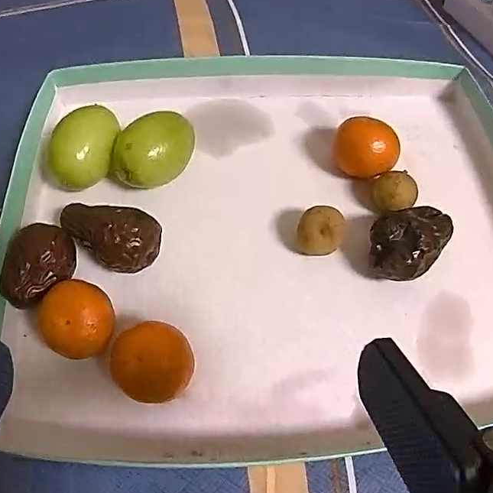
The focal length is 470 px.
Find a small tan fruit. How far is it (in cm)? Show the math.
Pixel: (322, 225)
Edges: (296, 230), (345, 230)
Apparent span = 345 − 296 = 49 px
True span ≈ 2.4 cm
Distance from the camera = focal length × true span ÷ apparent span = 470 × 2.4 ÷ 49 = 23.0 cm
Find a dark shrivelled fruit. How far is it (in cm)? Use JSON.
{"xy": [122, 239], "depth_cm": 21.6}
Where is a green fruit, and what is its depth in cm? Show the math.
Pixel: (152, 154)
Edges: (113, 150), (192, 150)
Apparent span = 192 − 113 = 79 px
True span ≈ 4.2 cm
Distance from the camera = focal length × true span ÷ apparent span = 470 × 4.2 ÷ 79 = 25.0 cm
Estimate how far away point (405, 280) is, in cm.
20.8
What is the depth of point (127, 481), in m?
0.180
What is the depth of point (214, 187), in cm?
26.3
